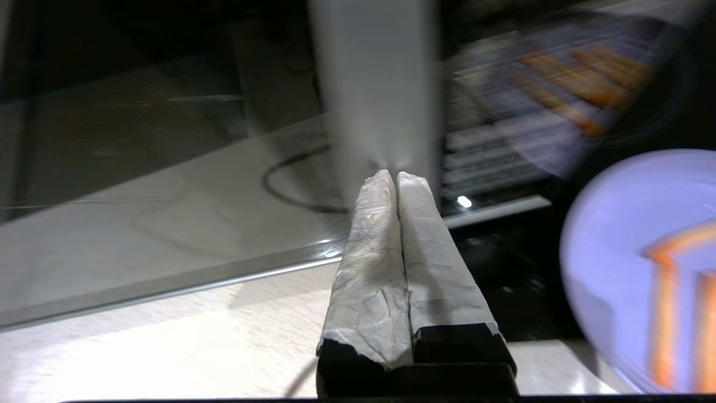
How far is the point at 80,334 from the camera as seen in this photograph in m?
0.339

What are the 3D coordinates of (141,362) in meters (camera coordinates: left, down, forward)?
(0.193, 0.138, 0.320)

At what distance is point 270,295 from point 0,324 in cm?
27.0

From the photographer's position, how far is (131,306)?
1.122 ft

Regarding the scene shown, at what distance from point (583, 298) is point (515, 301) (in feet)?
0.154

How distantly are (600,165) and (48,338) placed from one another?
533mm

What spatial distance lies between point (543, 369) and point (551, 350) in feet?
0.050

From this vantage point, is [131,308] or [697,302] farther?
[131,308]

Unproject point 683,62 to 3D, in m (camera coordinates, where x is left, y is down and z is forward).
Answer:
(-0.307, -0.136, 0.340)

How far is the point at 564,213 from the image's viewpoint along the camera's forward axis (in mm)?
302

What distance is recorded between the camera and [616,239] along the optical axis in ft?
0.897

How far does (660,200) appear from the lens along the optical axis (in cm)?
27.8

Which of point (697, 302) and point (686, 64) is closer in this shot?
point (697, 302)

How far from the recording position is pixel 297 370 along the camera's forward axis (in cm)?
29.5

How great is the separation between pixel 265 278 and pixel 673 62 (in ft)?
1.423

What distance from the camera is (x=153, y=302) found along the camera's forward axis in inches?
13.39

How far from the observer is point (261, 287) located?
12.91 inches

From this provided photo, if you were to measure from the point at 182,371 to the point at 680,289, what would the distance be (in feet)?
1.297

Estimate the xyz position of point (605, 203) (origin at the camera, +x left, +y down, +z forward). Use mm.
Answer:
(-193, -2, 282)

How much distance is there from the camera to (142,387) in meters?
0.311
